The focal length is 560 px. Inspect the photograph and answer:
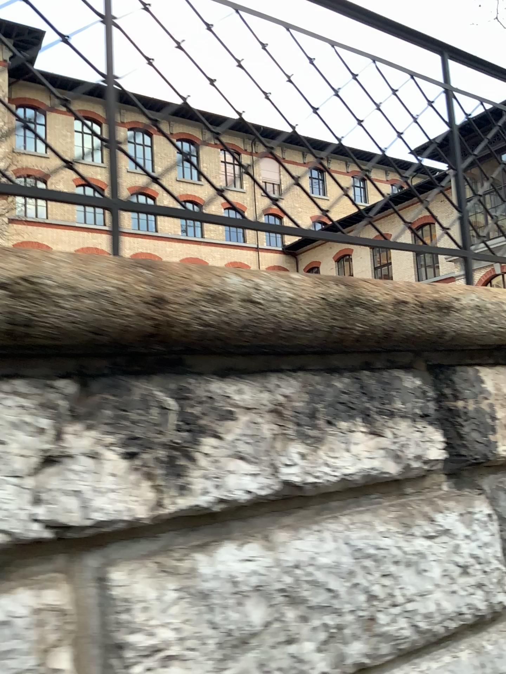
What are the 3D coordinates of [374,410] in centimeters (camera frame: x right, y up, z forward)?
(35, -23, 160)

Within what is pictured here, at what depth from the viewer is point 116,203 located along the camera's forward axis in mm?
1366

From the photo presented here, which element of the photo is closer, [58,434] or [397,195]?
[58,434]

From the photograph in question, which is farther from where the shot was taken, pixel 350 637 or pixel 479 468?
pixel 479 468

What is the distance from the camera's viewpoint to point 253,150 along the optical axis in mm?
1633

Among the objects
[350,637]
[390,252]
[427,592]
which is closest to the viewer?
[350,637]

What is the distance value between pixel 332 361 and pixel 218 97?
819mm

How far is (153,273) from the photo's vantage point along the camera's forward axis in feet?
3.90

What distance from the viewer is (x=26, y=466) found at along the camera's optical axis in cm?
109

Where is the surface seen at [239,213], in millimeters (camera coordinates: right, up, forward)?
(-34, 324, 1559)

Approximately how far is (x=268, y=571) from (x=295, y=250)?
0.87 metres

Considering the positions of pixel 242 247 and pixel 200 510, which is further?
pixel 242 247

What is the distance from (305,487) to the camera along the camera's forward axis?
1.45 metres

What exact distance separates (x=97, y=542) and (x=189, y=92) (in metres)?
1.17

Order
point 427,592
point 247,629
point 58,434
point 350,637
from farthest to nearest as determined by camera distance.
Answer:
point 427,592
point 350,637
point 247,629
point 58,434

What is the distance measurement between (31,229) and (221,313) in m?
0.45

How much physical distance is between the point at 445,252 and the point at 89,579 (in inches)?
61.0

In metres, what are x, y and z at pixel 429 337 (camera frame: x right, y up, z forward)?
(0.56, -0.02, 1.77)

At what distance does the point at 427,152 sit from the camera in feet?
6.60

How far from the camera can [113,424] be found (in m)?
1.19

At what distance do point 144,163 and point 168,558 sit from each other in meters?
0.95

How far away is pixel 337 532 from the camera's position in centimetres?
147

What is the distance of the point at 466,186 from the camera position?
2.11 meters
